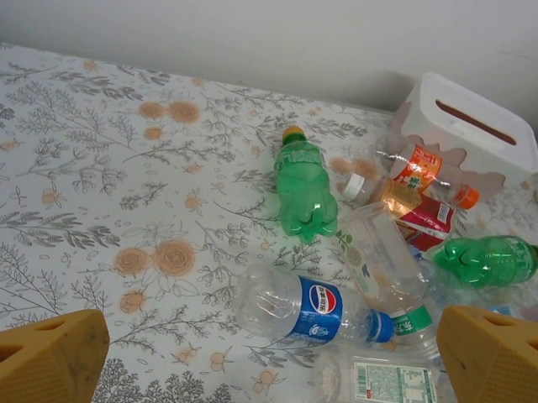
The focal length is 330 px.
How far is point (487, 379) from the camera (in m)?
0.07
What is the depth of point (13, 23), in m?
0.45
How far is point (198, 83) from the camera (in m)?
0.47
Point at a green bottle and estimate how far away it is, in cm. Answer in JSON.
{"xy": [308, 209], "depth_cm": 33.2}
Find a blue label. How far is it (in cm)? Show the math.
Pixel: (320, 316)
Edges: (312, 341), (323, 282)
Span in the image = sqrt((323 - 312)^2 + (341 - 282)^2) = 60 px
Actual span ≈ 5.2 cm
Distance = focal length * actual span / span in the image = 330 * 5.2 / 60 = 28.6 cm
